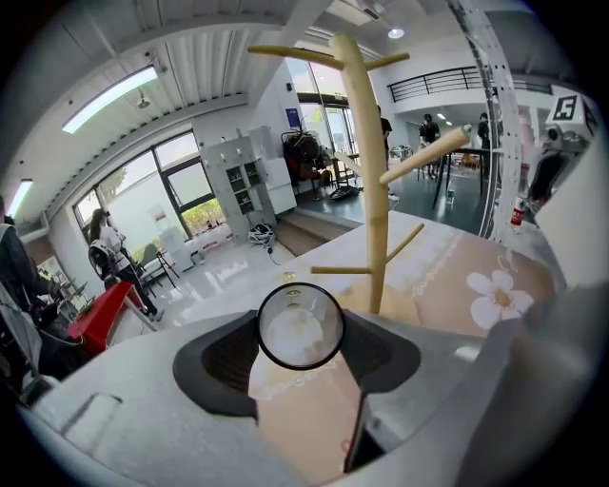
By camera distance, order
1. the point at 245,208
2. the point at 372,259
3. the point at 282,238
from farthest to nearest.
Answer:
1. the point at 245,208
2. the point at 282,238
3. the point at 372,259

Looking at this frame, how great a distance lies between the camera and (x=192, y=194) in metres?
2.58

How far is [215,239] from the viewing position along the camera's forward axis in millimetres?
2595

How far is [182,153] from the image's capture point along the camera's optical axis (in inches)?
87.77

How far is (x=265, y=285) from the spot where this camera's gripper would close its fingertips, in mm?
270

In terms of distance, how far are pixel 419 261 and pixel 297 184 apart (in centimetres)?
318.9

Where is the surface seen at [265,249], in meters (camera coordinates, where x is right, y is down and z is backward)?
(-0.581, 0.124, -2.238)

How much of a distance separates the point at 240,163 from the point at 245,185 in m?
0.42

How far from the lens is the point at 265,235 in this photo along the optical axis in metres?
2.34

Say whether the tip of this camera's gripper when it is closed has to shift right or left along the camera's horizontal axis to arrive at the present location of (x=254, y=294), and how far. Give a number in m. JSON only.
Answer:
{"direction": "left", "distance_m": 0.127}

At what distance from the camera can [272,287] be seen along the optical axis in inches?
13.40

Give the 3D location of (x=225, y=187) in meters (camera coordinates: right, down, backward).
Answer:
(-1.368, -0.957, -2.277)

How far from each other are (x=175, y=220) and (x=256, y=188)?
190.9 centimetres

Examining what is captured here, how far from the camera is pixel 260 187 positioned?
2.58 m

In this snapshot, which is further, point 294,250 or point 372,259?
point 294,250

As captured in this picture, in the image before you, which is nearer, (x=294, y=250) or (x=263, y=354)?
(x=263, y=354)

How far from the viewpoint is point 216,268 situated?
2.14 metres

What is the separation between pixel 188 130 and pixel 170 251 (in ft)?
8.43

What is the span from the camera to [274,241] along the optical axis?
7.914ft

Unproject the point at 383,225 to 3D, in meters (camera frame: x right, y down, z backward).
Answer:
(0.075, -0.015, -0.121)

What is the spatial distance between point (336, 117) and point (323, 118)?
54.5 cm

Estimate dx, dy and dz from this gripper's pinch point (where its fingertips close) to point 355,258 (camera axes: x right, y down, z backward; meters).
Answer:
(0.128, -0.011, -0.247)

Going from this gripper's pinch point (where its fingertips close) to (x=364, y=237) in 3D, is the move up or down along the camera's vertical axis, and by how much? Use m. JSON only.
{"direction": "up", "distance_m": 0.068}

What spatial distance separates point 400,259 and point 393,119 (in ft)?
22.02

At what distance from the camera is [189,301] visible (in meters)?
1.56

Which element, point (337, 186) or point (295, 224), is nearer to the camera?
point (295, 224)

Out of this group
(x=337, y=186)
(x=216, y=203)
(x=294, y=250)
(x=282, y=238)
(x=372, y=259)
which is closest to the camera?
(x=372, y=259)
